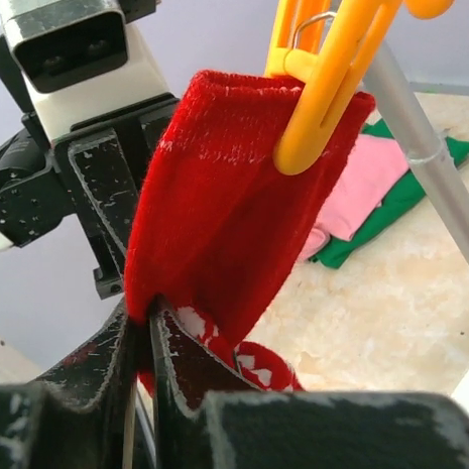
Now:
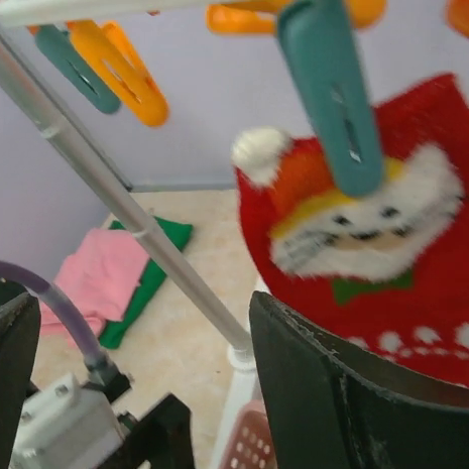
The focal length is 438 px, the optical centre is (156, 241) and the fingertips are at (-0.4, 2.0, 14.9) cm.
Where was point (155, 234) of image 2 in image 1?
[442, 161]
